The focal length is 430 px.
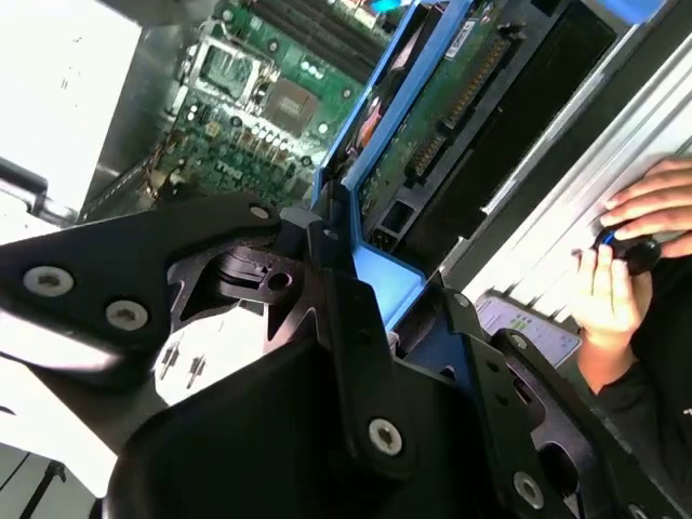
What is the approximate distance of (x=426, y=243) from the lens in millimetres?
136

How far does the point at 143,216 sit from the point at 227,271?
25 millimetres

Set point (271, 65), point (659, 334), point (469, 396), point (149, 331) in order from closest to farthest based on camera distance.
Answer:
point (149, 331) → point (469, 396) → point (271, 65) → point (659, 334)

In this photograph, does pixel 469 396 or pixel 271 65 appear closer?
pixel 469 396

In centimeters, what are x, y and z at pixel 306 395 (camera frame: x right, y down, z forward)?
(-0.7, 2.4, 7.4)

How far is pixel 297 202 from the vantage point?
0.437m

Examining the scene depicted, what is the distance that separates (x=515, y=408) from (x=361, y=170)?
0.099 meters

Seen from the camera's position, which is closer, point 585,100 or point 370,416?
point 370,416

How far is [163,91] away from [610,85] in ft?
1.030

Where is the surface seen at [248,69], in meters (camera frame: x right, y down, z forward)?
(-0.084, -0.164, 0.371)

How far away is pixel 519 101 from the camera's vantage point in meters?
0.114

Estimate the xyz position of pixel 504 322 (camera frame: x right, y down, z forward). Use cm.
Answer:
(20.0, 8.2, 53.4)

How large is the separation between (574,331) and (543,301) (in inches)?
2.79

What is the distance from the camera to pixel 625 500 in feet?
0.269

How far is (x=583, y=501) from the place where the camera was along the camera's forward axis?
88mm

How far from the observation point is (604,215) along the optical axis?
0.467 metres

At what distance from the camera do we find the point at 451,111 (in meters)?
0.119

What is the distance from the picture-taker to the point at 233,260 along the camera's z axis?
0.105m

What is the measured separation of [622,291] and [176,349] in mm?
529

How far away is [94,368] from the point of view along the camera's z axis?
0.064 m

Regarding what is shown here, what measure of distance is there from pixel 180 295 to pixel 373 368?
4.5 centimetres

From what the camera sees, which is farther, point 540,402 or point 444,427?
point 540,402

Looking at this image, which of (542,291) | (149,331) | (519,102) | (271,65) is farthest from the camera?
(542,291)
